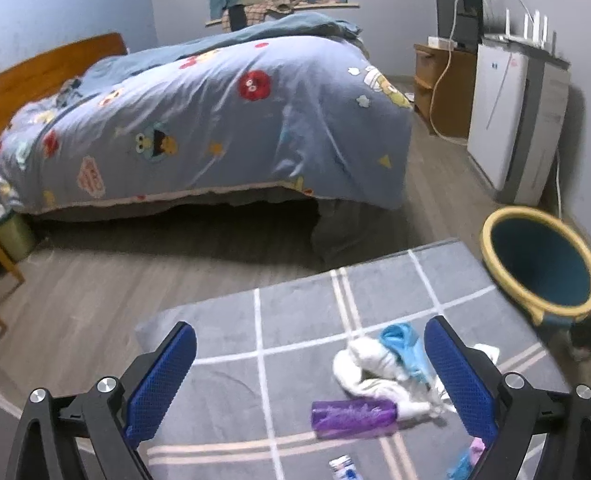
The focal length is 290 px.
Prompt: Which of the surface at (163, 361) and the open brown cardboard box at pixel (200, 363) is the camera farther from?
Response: Not in the image.

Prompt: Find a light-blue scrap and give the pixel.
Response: (402, 345)

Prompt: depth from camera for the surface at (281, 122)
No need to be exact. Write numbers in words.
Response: Sixty centimetres.

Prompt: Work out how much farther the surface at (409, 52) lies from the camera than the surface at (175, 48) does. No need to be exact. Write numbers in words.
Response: One hundred thirty-eight centimetres.

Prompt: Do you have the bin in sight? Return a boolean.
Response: True

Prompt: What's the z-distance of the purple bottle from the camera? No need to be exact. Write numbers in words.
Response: Twenty-four centimetres.

